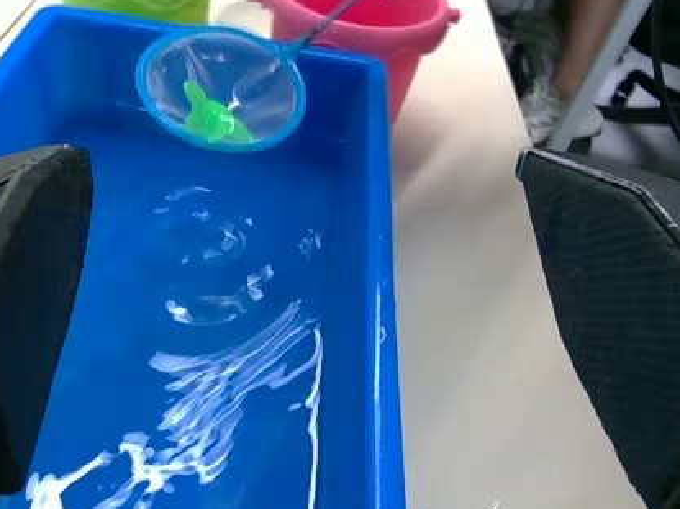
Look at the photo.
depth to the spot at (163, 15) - 34.1 cm.
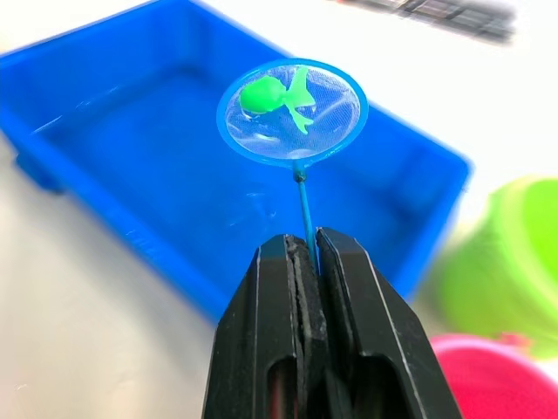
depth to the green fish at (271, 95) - 17.8 cm.
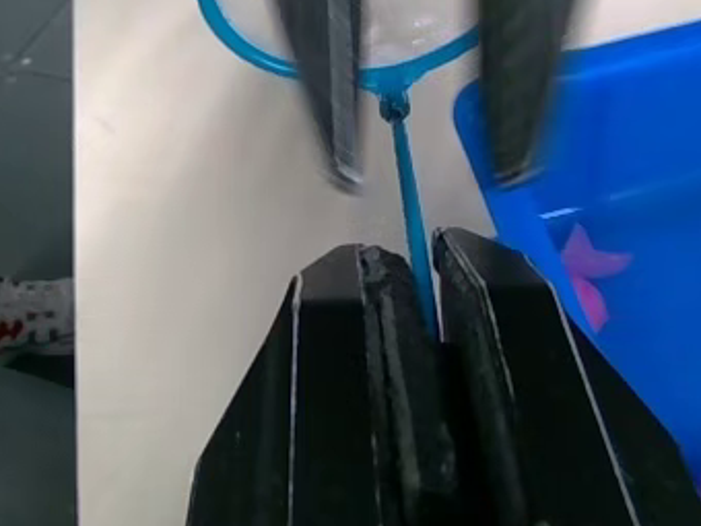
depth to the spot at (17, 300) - 101.9 cm.
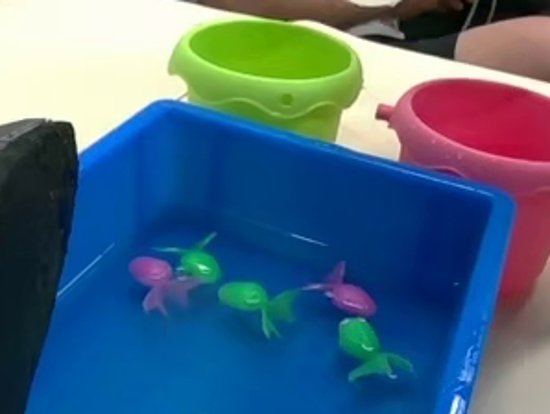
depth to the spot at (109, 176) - 33.2 cm.
